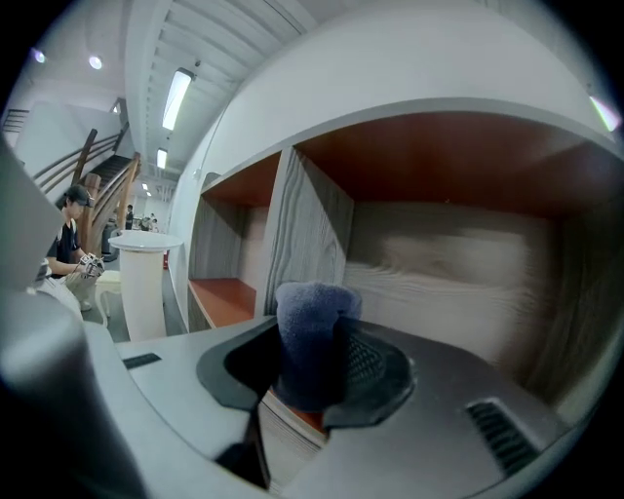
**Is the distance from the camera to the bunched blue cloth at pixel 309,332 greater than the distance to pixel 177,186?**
No.

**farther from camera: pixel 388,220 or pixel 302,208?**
pixel 388,220

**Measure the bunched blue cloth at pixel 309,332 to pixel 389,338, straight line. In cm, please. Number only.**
4.2

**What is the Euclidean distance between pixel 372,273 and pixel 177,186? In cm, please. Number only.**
456.7

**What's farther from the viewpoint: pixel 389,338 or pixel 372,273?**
pixel 372,273

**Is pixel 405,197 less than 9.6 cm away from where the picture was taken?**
No.

